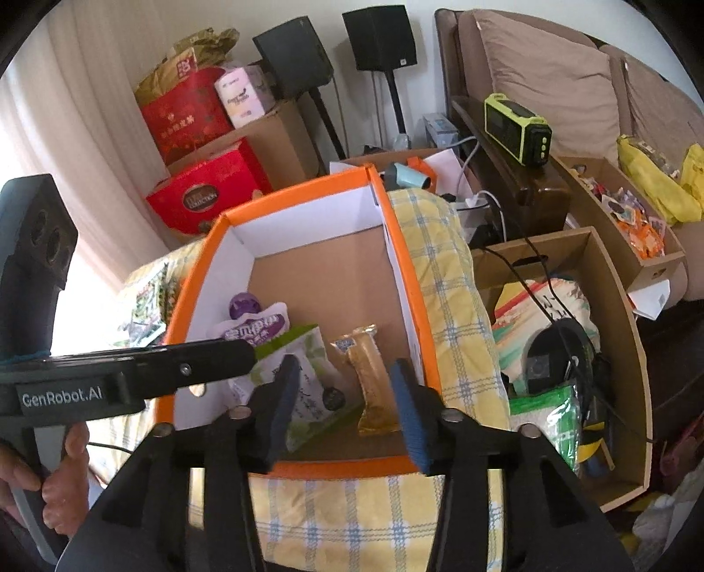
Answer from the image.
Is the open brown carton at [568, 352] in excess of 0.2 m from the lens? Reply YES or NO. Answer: YES.
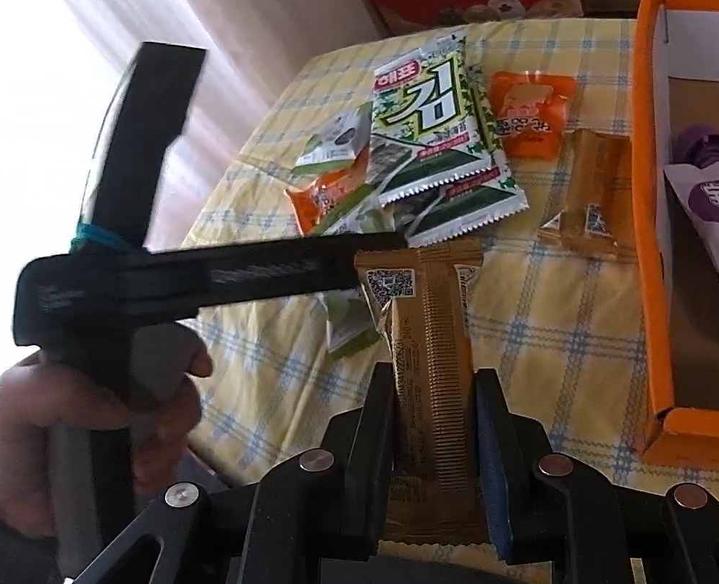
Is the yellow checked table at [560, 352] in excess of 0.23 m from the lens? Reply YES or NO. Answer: NO.
